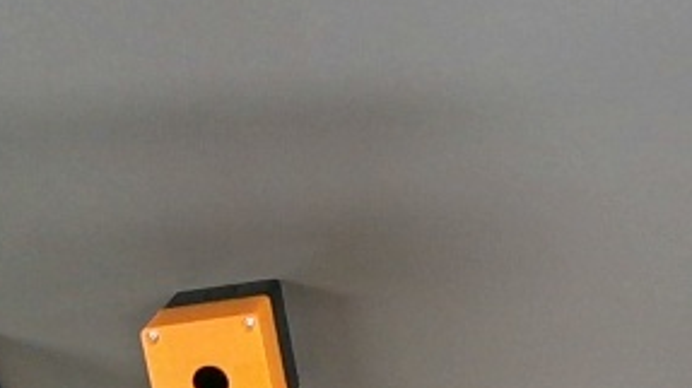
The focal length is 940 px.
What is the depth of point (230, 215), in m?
0.60
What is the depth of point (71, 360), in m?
0.62
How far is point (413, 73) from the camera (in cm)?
58.8
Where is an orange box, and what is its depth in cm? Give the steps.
Location: (215, 348)
Endpoints: (149, 378), (289, 354)
Span in the image = sqrt((289 - 149)^2 + (378 - 354)^2) = 142 px
True span: about 8.3 cm
Depth = focal length * true span / span in the image = 940 * 8.3 / 142 = 54.9 cm
